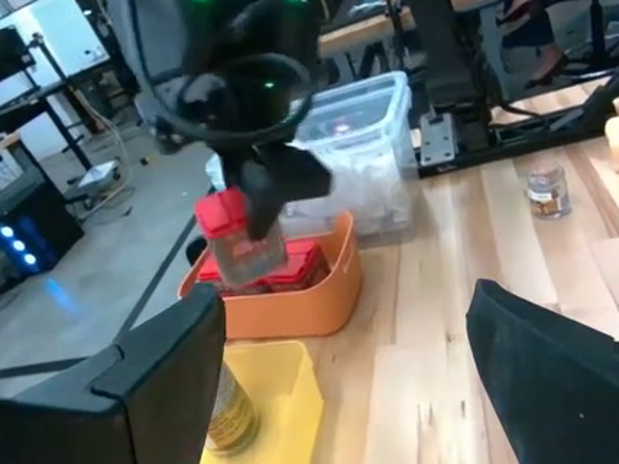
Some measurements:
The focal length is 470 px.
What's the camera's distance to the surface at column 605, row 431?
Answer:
The depth of the surface at column 605, row 431 is 0.06 metres.
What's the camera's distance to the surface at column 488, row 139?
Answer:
The depth of the surface at column 488, row 139 is 0.71 metres.
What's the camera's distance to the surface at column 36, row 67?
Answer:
The depth of the surface at column 36, row 67 is 4.42 metres.
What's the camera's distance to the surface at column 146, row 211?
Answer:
The depth of the surface at column 146, row 211 is 3.69 metres.
